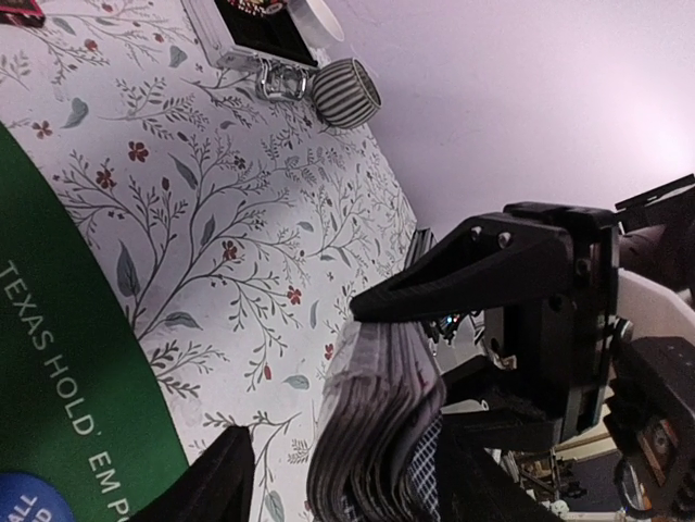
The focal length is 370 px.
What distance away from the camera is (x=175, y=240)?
0.218 meters

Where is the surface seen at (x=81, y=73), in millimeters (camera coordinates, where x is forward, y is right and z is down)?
(180, -171, -119)

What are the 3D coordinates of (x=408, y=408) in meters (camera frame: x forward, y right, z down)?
(0.077, 0.014, 0.034)

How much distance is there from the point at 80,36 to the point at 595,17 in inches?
32.01

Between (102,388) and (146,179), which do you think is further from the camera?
(146,179)

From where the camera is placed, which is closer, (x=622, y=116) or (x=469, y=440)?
(x=469, y=440)

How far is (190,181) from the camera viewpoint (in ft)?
0.806

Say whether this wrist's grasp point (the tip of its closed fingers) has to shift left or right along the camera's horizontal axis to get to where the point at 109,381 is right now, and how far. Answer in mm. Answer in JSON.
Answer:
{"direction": "left", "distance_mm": 114}

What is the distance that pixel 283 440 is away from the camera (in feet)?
0.770

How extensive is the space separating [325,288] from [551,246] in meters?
0.259

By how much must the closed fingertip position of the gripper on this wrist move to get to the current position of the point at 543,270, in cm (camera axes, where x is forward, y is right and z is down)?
(2.1, 6.8, -4.7)

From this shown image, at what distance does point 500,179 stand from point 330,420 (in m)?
0.747

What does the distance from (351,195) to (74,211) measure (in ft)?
1.211

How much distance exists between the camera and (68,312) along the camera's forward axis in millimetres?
141

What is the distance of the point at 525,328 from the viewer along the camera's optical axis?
0.511 ft

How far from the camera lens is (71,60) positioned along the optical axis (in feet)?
0.568

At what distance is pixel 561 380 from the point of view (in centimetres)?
12.8

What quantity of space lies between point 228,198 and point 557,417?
0.849 ft

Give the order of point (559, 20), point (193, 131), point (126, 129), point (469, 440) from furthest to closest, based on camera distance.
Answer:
1. point (559, 20)
2. point (193, 131)
3. point (126, 129)
4. point (469, 440)

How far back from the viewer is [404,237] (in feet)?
2.071

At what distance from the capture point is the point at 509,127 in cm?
66.5

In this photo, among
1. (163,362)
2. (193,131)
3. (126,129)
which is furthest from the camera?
(193,131)

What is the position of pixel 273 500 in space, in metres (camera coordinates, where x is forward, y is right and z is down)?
(0.204, -0.047, 0.160)

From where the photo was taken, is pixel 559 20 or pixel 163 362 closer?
pixel 163 362

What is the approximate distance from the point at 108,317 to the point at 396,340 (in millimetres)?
145

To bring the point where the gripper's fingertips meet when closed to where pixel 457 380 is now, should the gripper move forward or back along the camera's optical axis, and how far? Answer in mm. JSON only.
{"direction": "forward", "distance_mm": 72}

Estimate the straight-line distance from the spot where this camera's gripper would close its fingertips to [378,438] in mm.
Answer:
23
